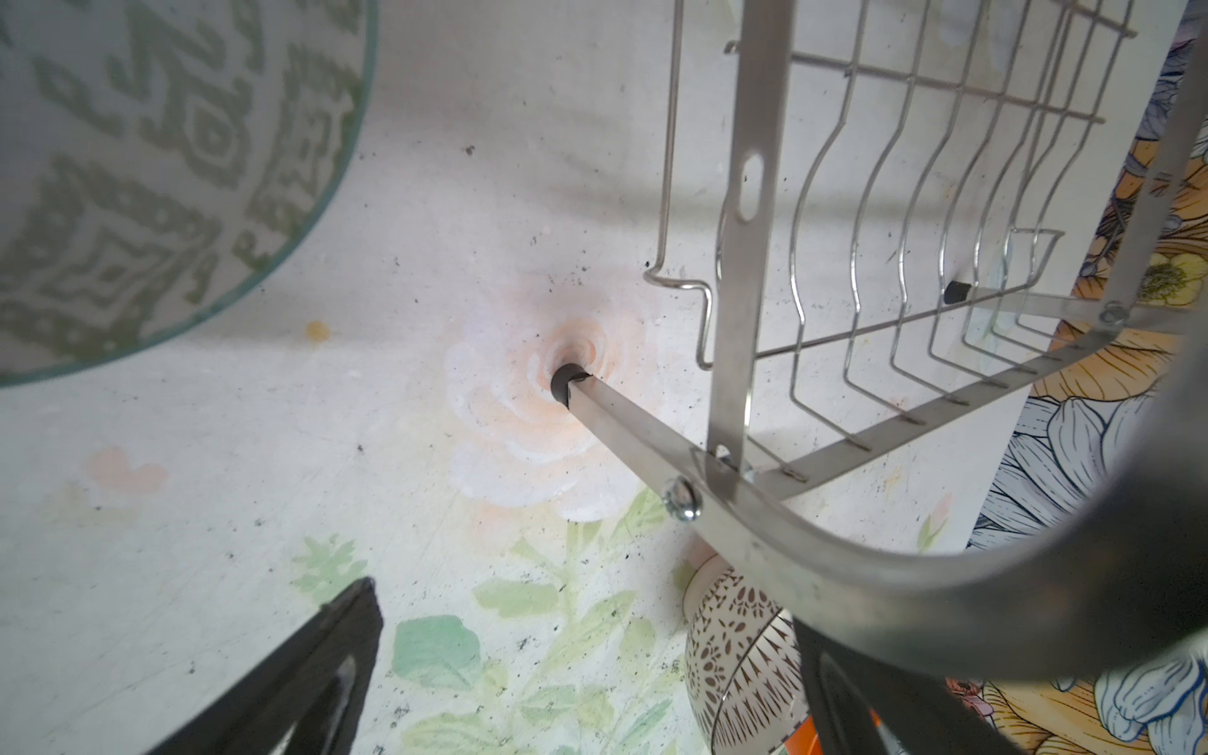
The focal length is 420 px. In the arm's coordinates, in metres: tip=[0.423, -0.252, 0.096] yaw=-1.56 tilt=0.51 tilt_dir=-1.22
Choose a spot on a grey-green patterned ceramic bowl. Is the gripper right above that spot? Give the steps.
Grey-green patterned ceramic bowl: pixel (131, 183)
Spot straight below the gripper: (484, 445)
Offset right in the image ≈ -0.075 m
Offset up in the image ≈ 0.084 m
Image right, in the arm's axes = (cos(yaw), sin(yaw)) = (cos(-1.56), sin(-1.56)) = (0.011, -1.000)
Image up, in the arm's axes = (-sin(yaw), cos(yaw)) = (1.000, 0.011)
Move = offset right × image right + offset up × image up = -0.075 × (0.011, -1.000) + 0.084 × (1.000, 0.011) = (0.083, 0.076) m
Target = tip + move = (0.423, -0.252) + (0.083, 0.076) = (0.506, -0.176) m
Length of the move = √(0.083² + 0.076²) = 0.113 m
Lined up (within 0.02 m)? 0.113 ≥ 0.02, so no
